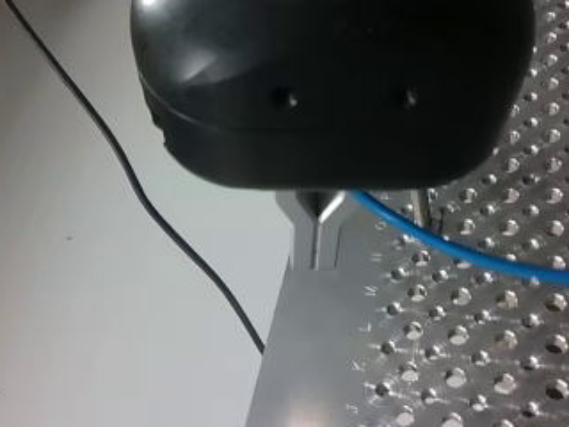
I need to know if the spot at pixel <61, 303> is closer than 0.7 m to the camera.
no
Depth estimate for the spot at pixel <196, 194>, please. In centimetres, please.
roughly 131.8 cm
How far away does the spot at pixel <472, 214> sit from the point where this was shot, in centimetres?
roughly 28.4 cm
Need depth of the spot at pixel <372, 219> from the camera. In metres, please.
roughly 0.300 m
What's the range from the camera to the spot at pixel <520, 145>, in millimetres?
roughly 299 mm
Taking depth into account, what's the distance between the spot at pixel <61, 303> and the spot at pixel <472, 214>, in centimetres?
roughly 115.4 cm
